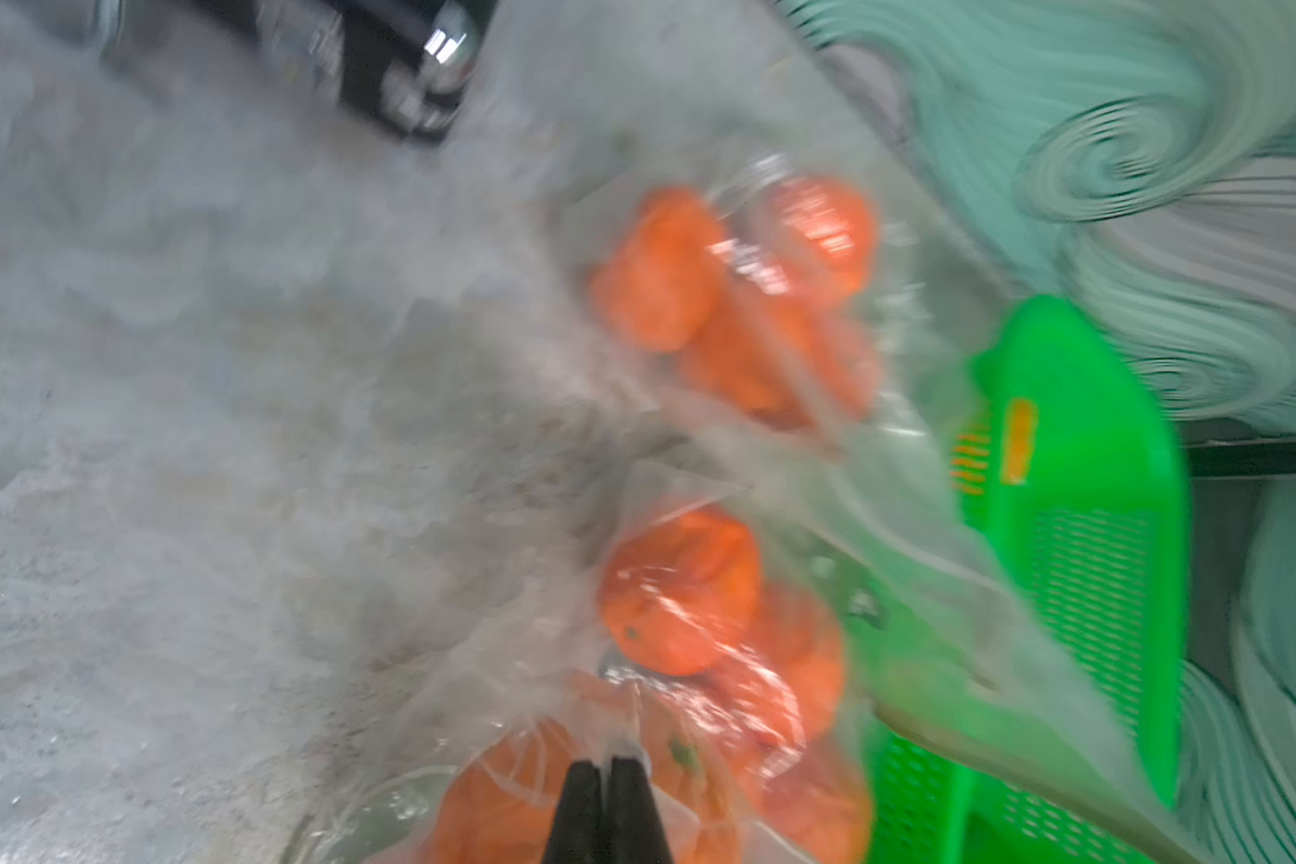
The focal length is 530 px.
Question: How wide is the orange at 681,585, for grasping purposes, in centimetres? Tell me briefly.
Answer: Around 7.3cm, I'd say.

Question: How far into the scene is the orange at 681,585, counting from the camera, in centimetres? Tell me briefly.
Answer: Looks like 21.7cm.

